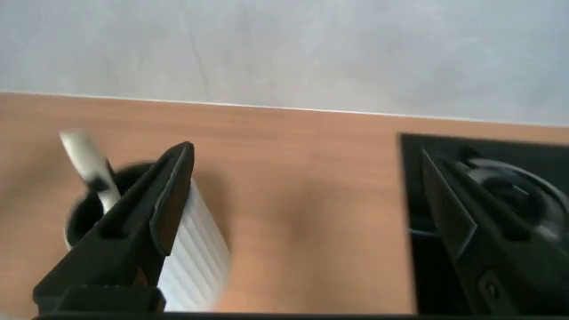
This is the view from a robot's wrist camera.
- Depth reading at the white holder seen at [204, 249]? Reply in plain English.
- It's about 40.1 centimetres away.
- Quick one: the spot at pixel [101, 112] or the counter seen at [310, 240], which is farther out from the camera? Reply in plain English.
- The spot at pixel [101, 112] is more distant.
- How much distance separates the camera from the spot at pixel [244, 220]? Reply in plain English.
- 51.7 centimetres from the camera.
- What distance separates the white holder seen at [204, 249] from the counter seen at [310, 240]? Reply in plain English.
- approx 16.9 centimetres
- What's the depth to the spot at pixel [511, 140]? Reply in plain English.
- The camera is 59.1 centimetres from the spot at pixel [511, 140].
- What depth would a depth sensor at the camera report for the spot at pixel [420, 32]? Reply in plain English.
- Close to 54.2 centimetres.
